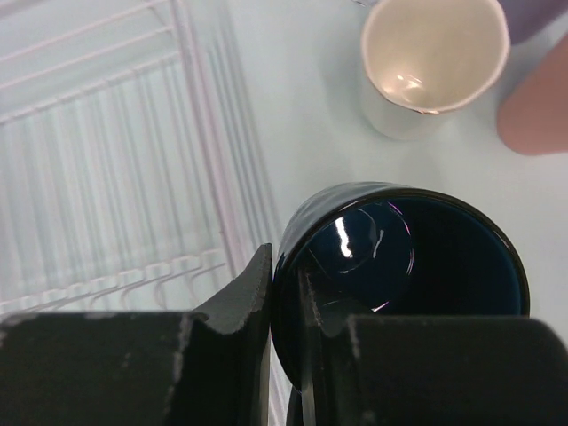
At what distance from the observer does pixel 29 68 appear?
1.228 ft

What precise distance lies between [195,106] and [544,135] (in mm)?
292

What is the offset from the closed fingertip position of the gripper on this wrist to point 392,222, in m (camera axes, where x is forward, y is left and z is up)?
(0.034, -0.057, 0.013)

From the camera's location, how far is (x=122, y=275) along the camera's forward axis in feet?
1.166

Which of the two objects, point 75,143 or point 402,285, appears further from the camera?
point 75,143

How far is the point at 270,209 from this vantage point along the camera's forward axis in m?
0.329

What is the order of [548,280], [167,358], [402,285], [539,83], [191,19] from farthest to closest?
[191,19], [548,280], [539,83], [402,285], [167,358]

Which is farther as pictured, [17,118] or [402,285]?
[17,118]

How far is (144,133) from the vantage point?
351mm

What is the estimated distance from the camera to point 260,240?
13.00 inches

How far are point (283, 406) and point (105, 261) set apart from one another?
0.757 ft

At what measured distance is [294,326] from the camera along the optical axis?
4.66 inches

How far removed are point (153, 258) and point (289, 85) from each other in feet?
0.712

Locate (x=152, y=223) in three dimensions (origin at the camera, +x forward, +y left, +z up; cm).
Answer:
(35.0, 13.7, -0.8)

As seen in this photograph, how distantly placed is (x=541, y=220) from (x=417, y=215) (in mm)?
192

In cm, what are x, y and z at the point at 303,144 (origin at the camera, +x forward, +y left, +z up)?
(32.3, -1.4, 6.6)

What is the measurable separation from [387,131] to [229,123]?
14.8cm

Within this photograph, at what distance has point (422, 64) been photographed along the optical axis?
0.290m

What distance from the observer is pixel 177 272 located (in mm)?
345

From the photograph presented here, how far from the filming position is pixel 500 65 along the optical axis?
190 mm

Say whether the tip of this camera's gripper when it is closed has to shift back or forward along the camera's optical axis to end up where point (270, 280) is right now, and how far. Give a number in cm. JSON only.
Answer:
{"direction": "back", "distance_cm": 3.7}

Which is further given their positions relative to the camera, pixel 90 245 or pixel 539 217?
pixel 90 245

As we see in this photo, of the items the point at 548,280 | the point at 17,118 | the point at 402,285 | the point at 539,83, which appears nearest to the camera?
the point at 402,285

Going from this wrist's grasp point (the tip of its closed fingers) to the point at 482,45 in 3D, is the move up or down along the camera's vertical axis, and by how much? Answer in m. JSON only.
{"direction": "up", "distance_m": 0.116}

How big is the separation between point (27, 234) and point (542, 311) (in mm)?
510

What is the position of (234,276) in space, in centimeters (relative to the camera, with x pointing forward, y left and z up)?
(33.5, 5.1, -5.9)

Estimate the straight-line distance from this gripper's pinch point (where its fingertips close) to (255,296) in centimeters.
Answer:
5.9
